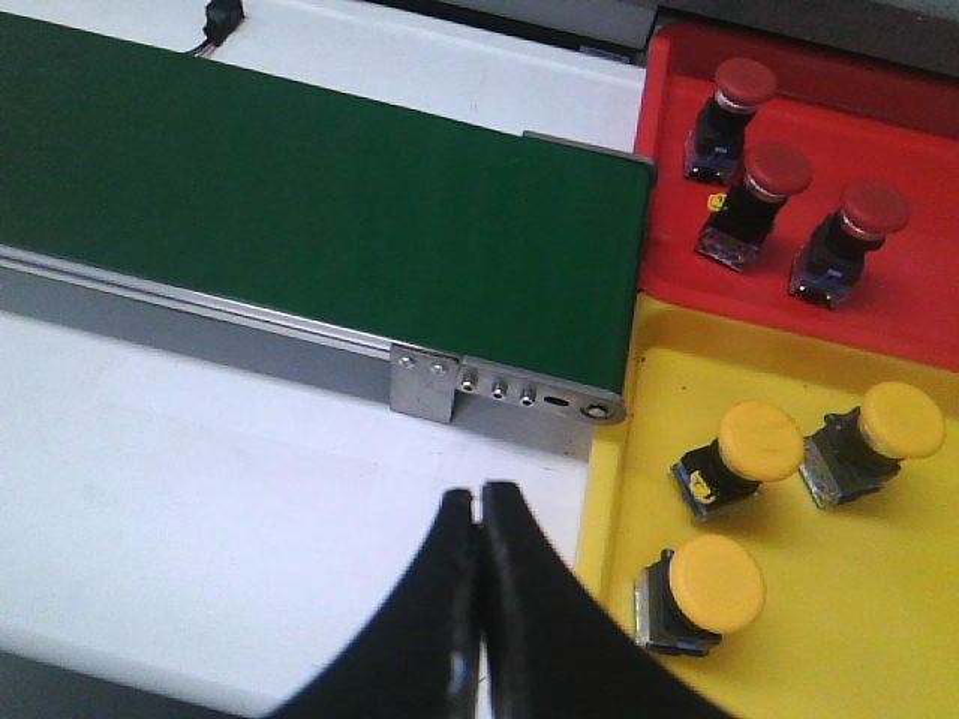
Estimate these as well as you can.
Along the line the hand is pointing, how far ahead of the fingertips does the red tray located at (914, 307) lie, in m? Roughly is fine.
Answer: roughly 0.35m
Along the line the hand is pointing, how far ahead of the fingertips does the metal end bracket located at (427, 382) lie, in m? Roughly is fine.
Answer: roughly 0.24m
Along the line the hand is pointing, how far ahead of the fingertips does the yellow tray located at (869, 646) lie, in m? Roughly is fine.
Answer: roughly 0.19m
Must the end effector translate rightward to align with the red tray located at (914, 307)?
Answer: yes
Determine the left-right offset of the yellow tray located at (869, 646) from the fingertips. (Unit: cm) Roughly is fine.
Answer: right 19cm
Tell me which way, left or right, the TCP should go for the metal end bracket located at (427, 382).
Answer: left
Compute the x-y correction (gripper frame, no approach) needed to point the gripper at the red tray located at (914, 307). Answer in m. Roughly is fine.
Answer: right 0.27m, down 0.07m
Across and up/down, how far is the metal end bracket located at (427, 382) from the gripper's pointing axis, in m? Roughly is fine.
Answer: left 0.03m, down 0.08m
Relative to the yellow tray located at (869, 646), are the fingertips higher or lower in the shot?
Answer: higher
